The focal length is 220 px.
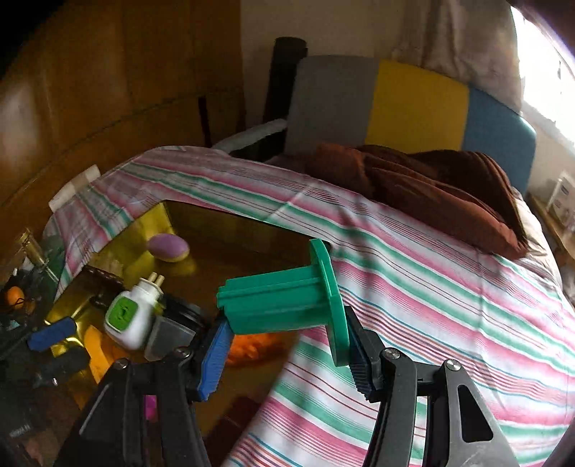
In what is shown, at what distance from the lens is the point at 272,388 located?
0.166 metres

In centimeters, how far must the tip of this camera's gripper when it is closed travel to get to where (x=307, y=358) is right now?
8.6

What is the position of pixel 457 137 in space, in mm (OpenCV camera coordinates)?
(628, -418, 545)

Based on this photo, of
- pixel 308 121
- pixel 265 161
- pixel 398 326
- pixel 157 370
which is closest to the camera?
pixel 157 370

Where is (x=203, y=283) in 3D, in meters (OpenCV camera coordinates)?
(-0.098, 0.039, 0.250)

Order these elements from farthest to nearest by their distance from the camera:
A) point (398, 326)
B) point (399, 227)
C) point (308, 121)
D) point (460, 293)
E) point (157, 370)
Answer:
point (308, 121), point (399, 227), point (460, 293), point (398, 326), point (157, 370)

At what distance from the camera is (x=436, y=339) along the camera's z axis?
193 millimetres

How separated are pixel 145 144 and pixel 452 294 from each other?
1165mm

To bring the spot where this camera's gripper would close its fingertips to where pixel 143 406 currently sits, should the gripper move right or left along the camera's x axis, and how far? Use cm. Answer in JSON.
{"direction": "left", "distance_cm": 5.6}

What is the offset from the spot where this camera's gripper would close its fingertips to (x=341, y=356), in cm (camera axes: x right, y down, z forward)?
(2.3, 0.9, -4.2)

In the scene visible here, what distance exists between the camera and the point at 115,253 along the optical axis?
0.243 m

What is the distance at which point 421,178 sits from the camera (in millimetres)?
345

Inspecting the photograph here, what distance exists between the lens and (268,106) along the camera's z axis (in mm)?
962

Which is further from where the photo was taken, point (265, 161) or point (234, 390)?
point (265, 161)

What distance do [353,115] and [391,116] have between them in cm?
15.8

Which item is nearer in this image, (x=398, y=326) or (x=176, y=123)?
(x=398, y=326)

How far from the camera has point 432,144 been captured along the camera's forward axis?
616mm

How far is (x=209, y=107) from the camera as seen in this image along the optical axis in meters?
0.992

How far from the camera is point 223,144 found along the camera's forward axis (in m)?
0.668

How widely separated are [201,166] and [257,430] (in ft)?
1.792

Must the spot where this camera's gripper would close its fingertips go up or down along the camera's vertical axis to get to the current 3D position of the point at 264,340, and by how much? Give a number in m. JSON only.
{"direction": "down", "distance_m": 0.039}

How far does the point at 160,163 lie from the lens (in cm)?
55.5

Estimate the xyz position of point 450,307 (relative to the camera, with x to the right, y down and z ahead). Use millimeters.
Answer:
(214, 73, 221)

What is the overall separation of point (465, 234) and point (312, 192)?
29.5cm

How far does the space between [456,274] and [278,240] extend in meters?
0.267

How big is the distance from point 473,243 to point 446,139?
1.804 ft

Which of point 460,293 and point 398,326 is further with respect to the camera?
point 460,293
